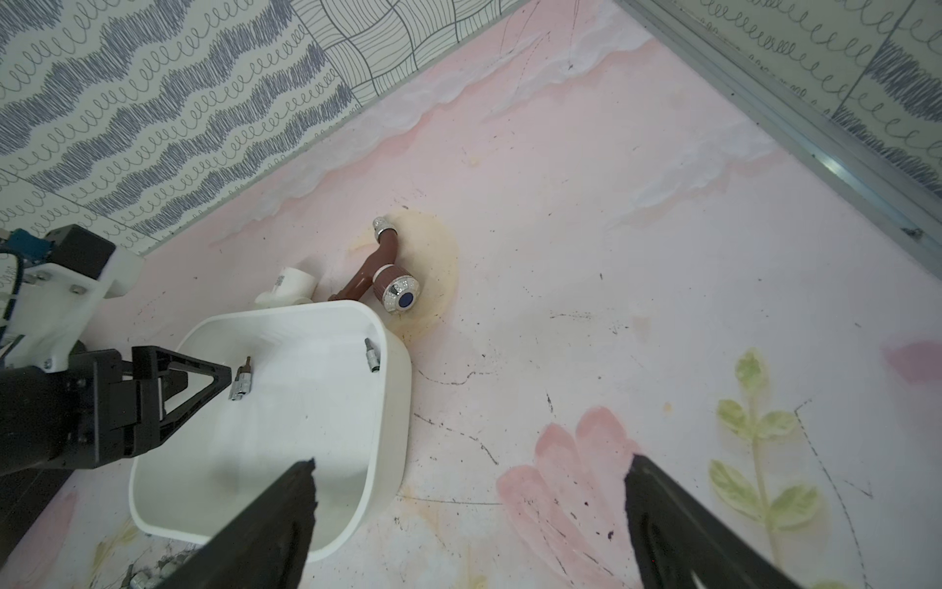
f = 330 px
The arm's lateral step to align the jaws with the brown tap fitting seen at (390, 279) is 7.1 centimeters to the left.
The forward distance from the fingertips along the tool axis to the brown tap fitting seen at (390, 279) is 20.7 centimeters.
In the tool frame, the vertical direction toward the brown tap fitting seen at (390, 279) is down.
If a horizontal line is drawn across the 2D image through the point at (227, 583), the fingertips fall above it.
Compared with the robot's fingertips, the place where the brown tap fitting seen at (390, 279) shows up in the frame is higher.
